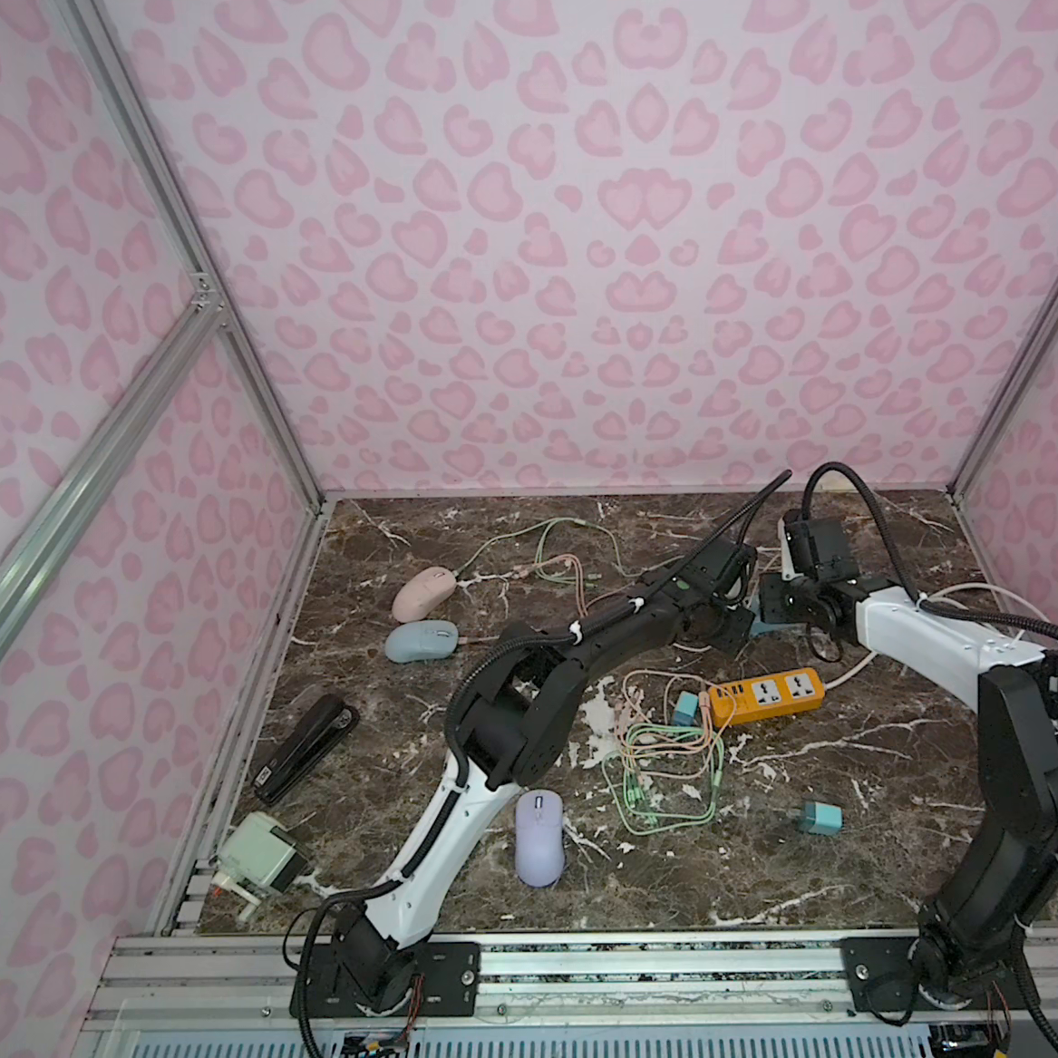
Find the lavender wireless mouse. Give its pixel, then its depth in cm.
(539, 812), 84.3 cm
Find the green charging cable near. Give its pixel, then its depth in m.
(613, 775), 0.902 m
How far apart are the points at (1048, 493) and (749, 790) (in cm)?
66.6
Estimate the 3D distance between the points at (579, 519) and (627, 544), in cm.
10.0
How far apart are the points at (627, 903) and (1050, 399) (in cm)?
95.4
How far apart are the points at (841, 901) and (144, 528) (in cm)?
96.6
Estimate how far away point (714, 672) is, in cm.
100.4
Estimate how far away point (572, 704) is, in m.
0.59
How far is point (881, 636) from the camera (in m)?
0.66
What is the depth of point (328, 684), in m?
1.00
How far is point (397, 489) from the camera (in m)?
1.27
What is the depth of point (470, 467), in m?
1.25
